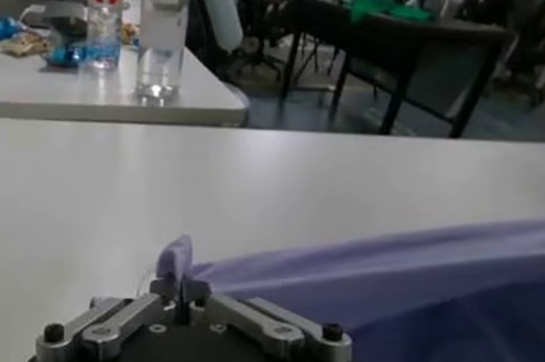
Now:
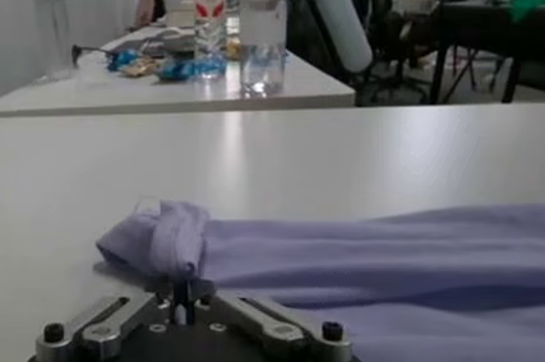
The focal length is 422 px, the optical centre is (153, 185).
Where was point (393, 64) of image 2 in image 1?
[255, 39]
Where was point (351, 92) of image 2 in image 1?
[242, 107]
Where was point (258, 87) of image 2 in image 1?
[155, 90]
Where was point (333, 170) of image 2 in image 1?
[239, 216]
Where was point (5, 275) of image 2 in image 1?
out of view
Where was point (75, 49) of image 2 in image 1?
out of view
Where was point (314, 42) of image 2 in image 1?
[191, 15]
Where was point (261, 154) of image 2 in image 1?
[169, 191]
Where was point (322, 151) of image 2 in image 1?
[226, 188]
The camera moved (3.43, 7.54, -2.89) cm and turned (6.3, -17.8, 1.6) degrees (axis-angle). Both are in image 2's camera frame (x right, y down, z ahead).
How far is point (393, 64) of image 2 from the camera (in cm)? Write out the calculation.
Same point in image 1: (255, 39)
Lens distortion: small
Corrected for the turn = (255, 39) rotated by (-6.3, 17.8, -1.6) degrees = (400, 69)
Shift in x = 400 - 393 = 7 px, too small to triangulate
Depth by eye: about 373.1 cm
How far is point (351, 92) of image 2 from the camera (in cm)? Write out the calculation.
Same point in image 1: (242, 107)
Lens distortion: small
Corrected for the turn = (242, 107) rotated by (-6.3, 17.8, -1.6) degrees = (389, 143)
Shift in y = 143 - 92 = 51 px
Pixels from centre = 143 - 185 = -42 px
Depth = (focal length * move down - pixels from centre * move ahead) / shift = (422 * 7.54 - (-42) * (-2.89)) / 51 = (3181.88 - 121.38) / 51 = 3060.5 / 51 = 60.0 cm
